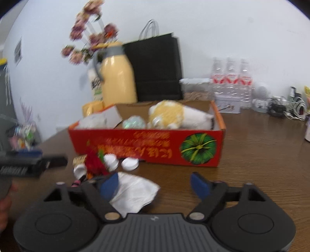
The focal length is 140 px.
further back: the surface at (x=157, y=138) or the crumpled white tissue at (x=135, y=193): the surface at (x=157, y=138)
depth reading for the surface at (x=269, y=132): 33.2cm
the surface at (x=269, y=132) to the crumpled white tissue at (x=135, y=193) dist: 41.2cm
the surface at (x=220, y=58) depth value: 51.4cm
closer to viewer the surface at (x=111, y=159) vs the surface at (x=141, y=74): the surface at (x=111, y=159)
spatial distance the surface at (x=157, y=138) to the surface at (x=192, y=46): 55.1cm
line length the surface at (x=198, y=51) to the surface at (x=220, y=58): 10.6cm
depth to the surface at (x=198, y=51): 54.7cm
